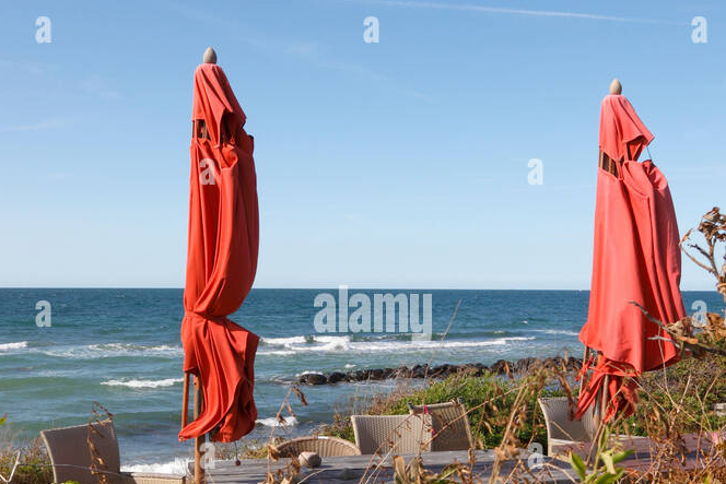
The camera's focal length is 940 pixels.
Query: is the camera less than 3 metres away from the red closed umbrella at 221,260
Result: No
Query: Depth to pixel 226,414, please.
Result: Approximately 455.8 centimetres.
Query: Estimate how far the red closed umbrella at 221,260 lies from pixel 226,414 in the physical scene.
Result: About 73.9 centimetres apart.
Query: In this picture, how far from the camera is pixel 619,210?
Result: Depth: 514.9 centimetres.
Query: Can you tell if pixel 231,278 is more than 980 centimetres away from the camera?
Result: No
